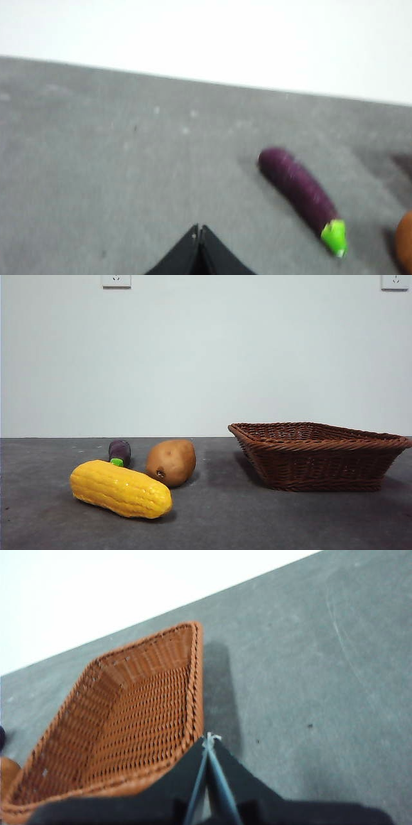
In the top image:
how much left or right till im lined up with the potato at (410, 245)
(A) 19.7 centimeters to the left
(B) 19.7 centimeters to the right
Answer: (B)
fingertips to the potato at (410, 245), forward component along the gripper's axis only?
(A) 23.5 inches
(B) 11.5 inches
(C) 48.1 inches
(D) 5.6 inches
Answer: (D)
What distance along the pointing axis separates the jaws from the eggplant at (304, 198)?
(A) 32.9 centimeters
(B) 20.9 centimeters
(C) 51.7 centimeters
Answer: (B)
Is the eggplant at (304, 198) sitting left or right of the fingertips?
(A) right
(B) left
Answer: (A)
